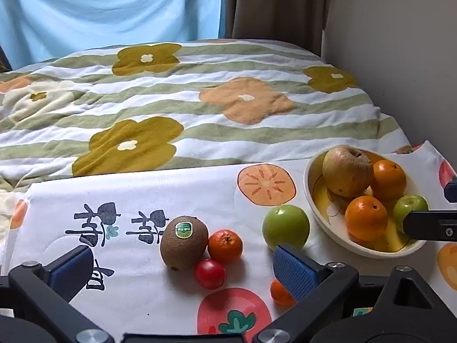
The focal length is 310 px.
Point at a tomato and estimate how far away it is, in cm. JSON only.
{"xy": [209, 273], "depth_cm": 30.0}
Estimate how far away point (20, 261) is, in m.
0.329
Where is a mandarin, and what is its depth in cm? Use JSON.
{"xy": [225, 246], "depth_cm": 31.8}
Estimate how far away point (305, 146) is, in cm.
76.0
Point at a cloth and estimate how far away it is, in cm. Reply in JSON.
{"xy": [139, 276], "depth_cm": 32.2}
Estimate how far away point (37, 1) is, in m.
1.241
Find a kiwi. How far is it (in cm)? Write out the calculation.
Location: (184, 243)
Endpoints: (176, 270), (191, 216)
Apparent size = sqrt((191 - 176)^2 + (270 - 216)^2) = 56 px
True size ≈ 6.1 cm
Depth = focal length * true size / apparent size = 310 * 6.1 / 56 = 33.8 cm
